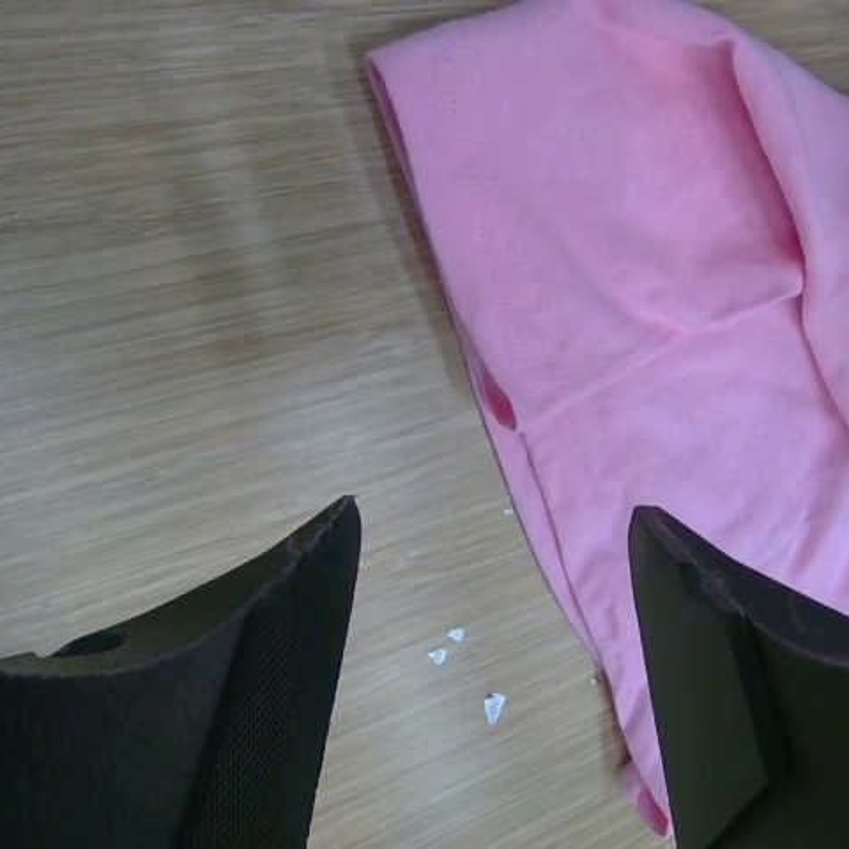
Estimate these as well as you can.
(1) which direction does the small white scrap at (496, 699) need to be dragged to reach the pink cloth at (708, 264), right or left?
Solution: right
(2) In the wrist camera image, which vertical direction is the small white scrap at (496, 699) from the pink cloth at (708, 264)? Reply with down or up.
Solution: down
